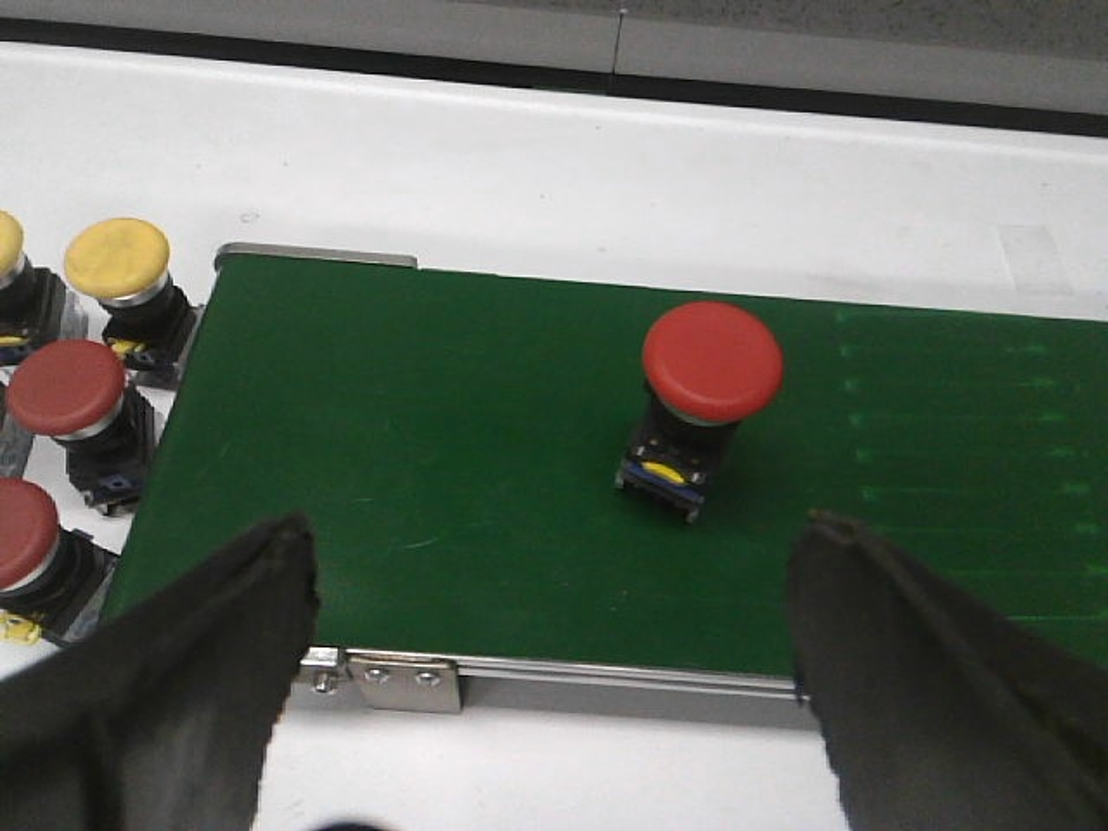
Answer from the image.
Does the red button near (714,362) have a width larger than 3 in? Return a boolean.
False
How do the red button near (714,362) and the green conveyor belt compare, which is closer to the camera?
The red button
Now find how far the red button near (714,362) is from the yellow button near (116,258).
9.1 in
